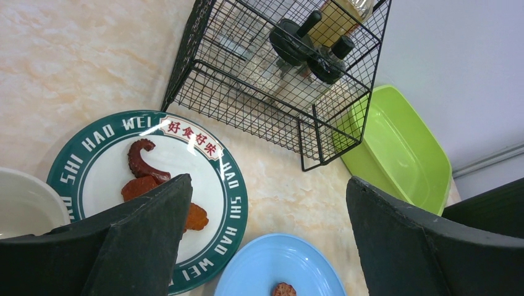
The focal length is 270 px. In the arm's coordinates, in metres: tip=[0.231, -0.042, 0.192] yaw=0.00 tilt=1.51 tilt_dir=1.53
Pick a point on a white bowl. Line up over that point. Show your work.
White bowl: pixel (33, 211)
Going straight down, the gripper lands at: (163, 254)
Offset right in the picture ≈ -0.109 m
Offset up in the picture ≈ 0.002 m
Picture right, in the arm's axes = (cos(yaw), sin(yaw)) = (cos(0.00), sin(0.00)) = (1.000, 0.000)
Picture up, in the arm's axes = (-sin(yaw), cos(yaw)) = (0.000, 1.000)
Move = offset right · picture right + offset up · picture up = -0.109 · (1.000, 0.000) + 0.002 · (0.000, 1.000) = (-0.109, 0.002) m
Goal = tip + move = (0.231, -0.042) + (-0.109, 0.002) = (0.122, -0.040) m
Length of the move = √((-0.109)² + 0.002²) = 0.109 m
Lined up to begin with (within 0.02 m)? 0.109 ≥ 0.02, so no
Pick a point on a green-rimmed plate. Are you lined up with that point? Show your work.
Green-rimmed plate: pixel (89, 174)
Going straight down, the gripper lands at: (163, 254)
Offset right in the picture ≈ -0.089 m
Offset up in the picture ≈ 0.059 m
Picture right, in the arm's axes = (cos(yaw), sin(yaw)) = (cos(0.00), sin(0.00)) = (1.000, 0.000)
Picture up, in the arm's axes = (-sin(yaw), cos(yaw)) = (0.000, 1.000)
Move = offset right · picture right + offset up · picture up = -0.089 · (1.000, 0.000) + 0.059 · (0.000, 1.000) = (-0.089, 0.059) m
Goal = tip + move = (0.231, -0.042) + (-0.089, 0.059) = (0.142, 0.017) m
Length of the move = √((-0.089)² + 0.059²) = 0.107 m
Lined up (within 0.02 m)? 0.107 ≥ 0.02, so no
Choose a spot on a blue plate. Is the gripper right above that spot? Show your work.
Blue plate: pixel (278, 258)
Going straight down, the gripper lands at: (163, 254)
Offset right in the picture ≈ 0.139 m
Offset up in the picture ≈ 0.013 m
Picture right, in the arm's axes = (cos(yaw), sin(yaw)) = (cos(0.00), sin(0.00)) = (1.000, 0.000)
Picture up, in the arm's axes = (-sin(yaw), cos(yaw)) = (0.000, 1.000)
Move = offset right · picture right + offset up · picture up = 0.139 · (1.000, 0.000) + 0.013 · (0.000, 1.000) = (0.139, 0.013) m
Goal = tip + move = (0.231, -0.042) + (0.139, 0.013) = (0.370, -0.029) m
Length of the move = √(0.139² + 0.013²) = 0.140 m
Lined up (within 0.02 m)? 0.140 ≥ 0.02, so no
